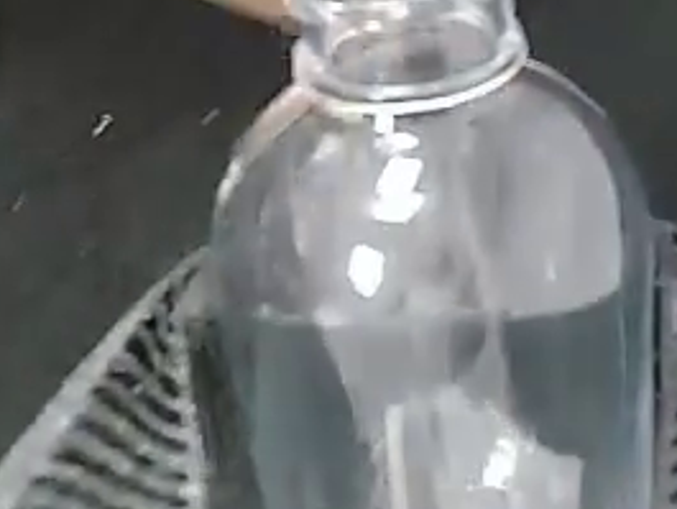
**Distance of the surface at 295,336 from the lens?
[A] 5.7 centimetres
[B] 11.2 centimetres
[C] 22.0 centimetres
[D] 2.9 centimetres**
B

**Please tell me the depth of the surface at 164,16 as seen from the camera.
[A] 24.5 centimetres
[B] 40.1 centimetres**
A

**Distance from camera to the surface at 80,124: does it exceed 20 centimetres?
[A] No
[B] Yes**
B

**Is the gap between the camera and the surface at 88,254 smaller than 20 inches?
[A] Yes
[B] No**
A

